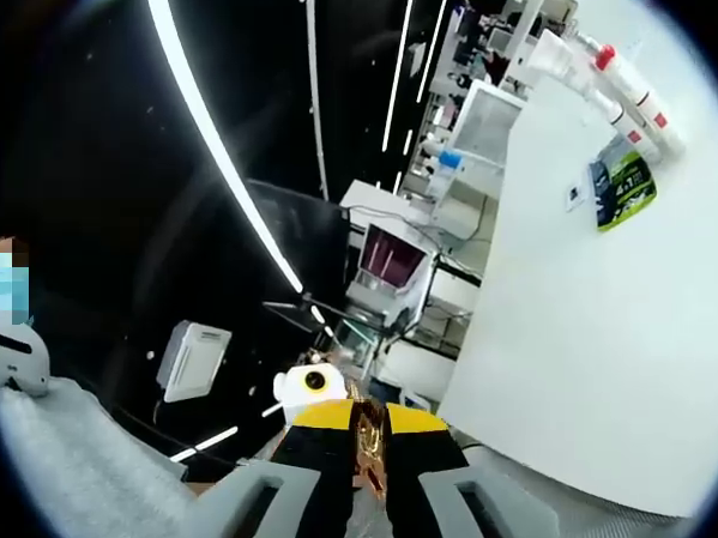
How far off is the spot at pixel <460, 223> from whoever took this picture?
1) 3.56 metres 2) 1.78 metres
1
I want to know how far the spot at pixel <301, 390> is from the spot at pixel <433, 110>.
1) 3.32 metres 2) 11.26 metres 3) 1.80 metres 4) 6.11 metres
4
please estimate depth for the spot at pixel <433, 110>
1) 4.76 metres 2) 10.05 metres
1
